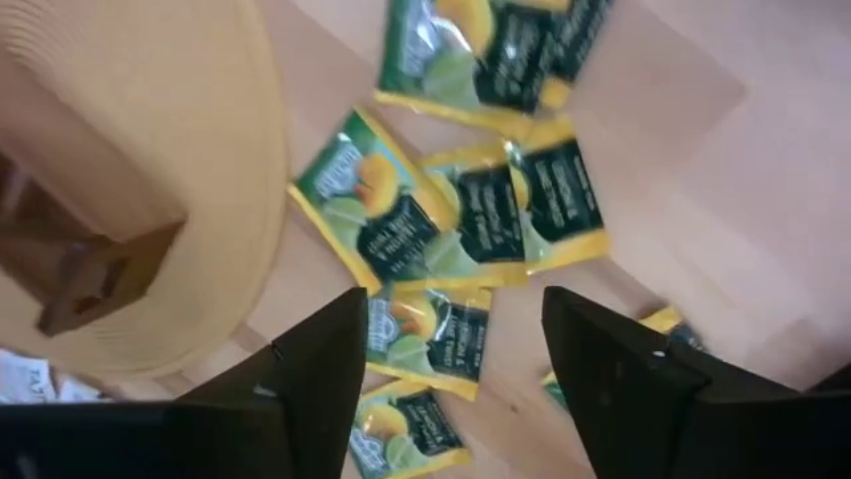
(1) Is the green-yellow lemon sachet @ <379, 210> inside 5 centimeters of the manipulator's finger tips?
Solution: no
